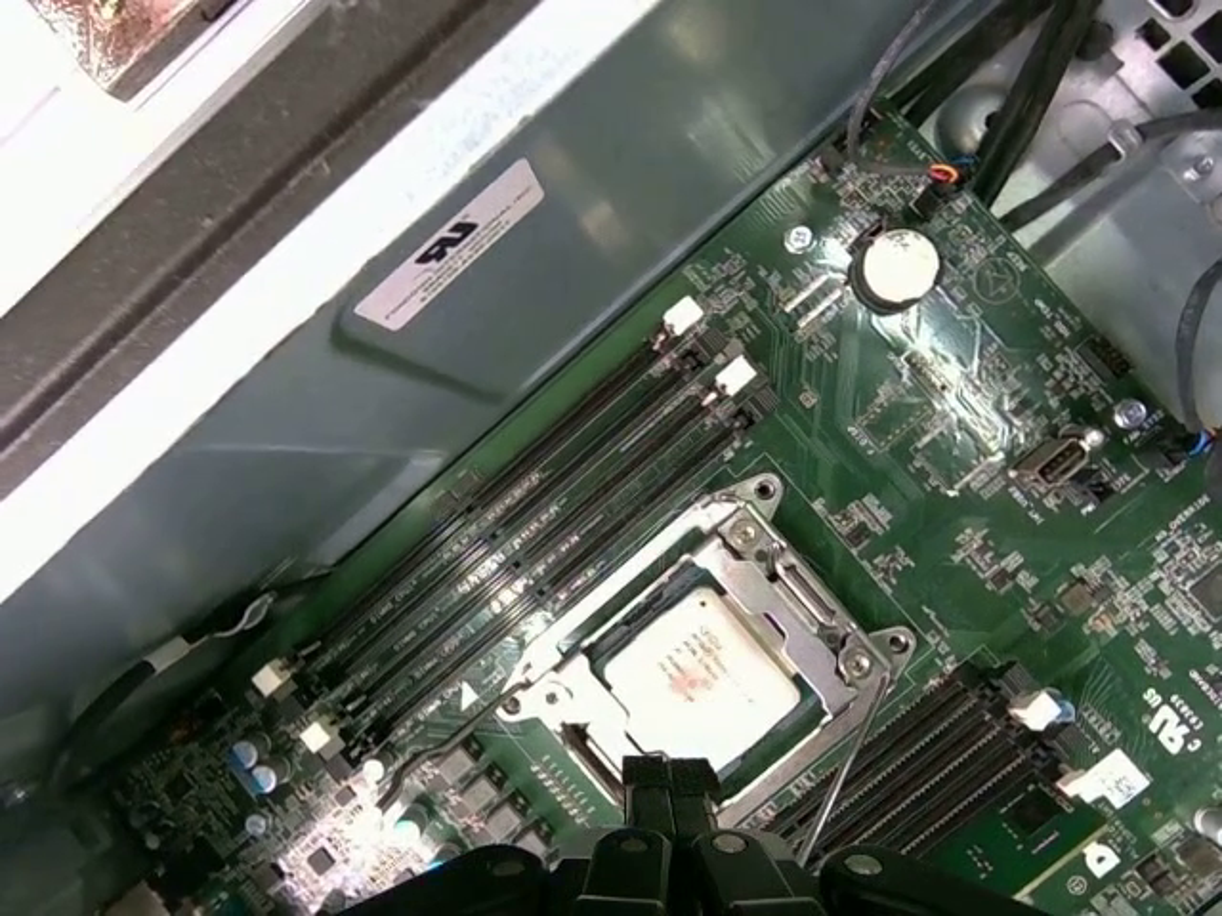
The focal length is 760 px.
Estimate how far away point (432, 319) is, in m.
0.12
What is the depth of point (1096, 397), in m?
0.20
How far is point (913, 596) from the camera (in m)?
0.21
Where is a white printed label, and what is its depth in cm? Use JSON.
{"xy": [478, 228], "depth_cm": 10.3}
